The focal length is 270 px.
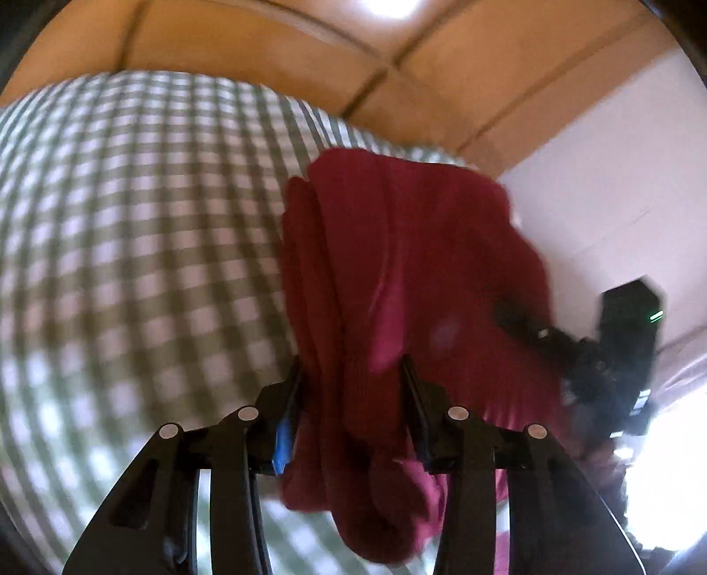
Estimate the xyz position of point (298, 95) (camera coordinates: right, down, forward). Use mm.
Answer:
(-87, -312, 339)

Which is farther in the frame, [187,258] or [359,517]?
[187,258]

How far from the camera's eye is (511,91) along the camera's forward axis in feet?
1.442

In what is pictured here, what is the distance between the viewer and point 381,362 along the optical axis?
0.353ft

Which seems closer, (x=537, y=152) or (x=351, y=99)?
(x=351, y=99)

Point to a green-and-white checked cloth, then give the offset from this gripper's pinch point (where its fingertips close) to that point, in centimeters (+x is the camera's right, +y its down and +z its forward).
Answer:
(132, 220), offset (-13.3, -7.9, -1.1)

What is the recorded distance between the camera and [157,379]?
4.11 inches

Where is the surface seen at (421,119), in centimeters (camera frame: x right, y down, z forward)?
(14.5, -37.9, 48.8)

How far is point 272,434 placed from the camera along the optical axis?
0.069 m

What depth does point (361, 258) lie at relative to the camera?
0.127m

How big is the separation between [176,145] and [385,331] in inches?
8.18

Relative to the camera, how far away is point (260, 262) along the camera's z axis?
17.2cm

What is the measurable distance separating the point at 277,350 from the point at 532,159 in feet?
3.605

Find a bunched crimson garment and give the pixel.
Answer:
[397,274]

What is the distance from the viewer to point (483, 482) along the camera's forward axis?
4.6cm

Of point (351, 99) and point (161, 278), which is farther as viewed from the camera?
point (351, 99)

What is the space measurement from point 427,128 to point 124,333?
0.650 metres

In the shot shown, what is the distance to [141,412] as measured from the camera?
91 millimetres

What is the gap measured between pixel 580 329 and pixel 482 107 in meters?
0.848
